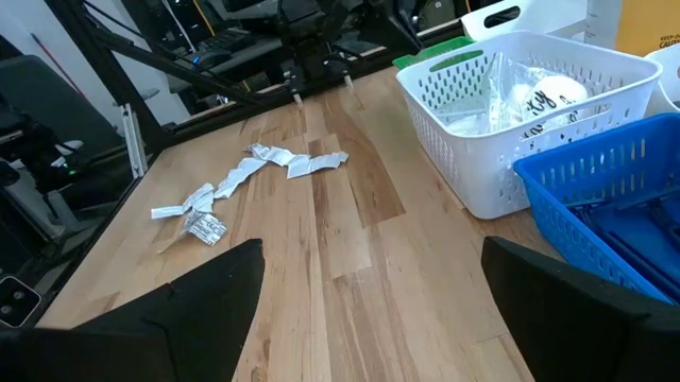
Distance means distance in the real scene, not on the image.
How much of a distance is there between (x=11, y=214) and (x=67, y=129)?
1079mm

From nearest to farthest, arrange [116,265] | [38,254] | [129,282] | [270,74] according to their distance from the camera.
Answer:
1. [129,282]
2. [116,265]
3. [270,74]
4. [38,254]

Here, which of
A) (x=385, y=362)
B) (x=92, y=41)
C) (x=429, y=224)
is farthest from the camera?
(x=92, y=41)

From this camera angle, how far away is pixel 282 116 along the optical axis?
654mm

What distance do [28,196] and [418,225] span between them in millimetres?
2786

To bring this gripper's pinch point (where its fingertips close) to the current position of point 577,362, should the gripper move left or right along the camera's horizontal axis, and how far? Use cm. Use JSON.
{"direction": "right", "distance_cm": 3.7}

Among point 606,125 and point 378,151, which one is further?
point 378,151

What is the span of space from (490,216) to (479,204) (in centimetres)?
1.5

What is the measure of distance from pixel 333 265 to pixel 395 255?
0.181 feet

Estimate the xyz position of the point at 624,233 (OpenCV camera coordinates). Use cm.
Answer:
(19.0, 2.9, 23.3)

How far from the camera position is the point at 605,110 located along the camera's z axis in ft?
0.741

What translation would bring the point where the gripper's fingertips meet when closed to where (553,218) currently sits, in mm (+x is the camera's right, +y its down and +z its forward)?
(121, -2, 108)

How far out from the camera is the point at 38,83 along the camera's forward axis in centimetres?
151.2

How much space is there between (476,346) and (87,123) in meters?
1.957

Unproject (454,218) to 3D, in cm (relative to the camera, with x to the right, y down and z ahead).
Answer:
(9.3, 2.3, 29.8)

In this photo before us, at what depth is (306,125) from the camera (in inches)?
22.64

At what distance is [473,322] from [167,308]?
0.665ft

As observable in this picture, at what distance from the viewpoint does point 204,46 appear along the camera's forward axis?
48.12 inches

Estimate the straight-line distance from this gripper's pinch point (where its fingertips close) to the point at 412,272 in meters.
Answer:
0.166

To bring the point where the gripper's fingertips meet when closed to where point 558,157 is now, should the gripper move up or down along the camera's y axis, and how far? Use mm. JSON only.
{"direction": "up", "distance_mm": 42}

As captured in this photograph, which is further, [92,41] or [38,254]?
[38,254]

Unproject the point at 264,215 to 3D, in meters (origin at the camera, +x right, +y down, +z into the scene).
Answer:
(-0.095, 0.028, 0.394)

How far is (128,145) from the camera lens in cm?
67.5

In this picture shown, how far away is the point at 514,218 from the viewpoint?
275mm

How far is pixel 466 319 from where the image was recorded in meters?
0.221

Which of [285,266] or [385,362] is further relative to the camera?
[285,266]

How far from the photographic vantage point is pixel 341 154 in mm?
449
